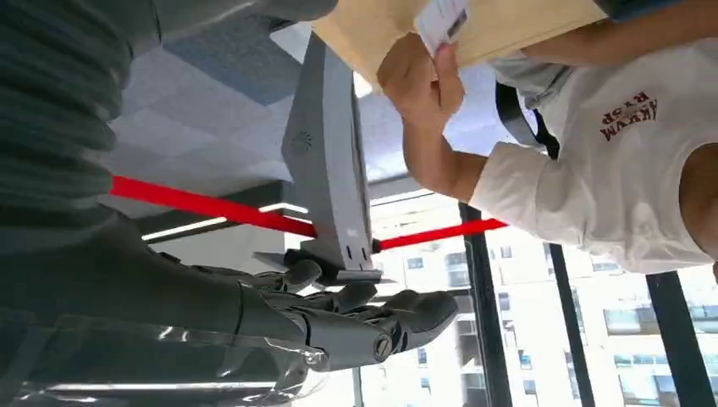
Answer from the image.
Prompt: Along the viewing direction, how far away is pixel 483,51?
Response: Around 480 millimetres

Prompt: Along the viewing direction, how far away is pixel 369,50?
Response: Around 464 millimetres

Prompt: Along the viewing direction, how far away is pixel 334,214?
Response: Around 1109 millimetres

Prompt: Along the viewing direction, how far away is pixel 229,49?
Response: Around 1415 millimetres

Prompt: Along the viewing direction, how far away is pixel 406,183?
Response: Around 2912 millimetres

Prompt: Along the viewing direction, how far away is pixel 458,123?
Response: Around 2204 millimetres

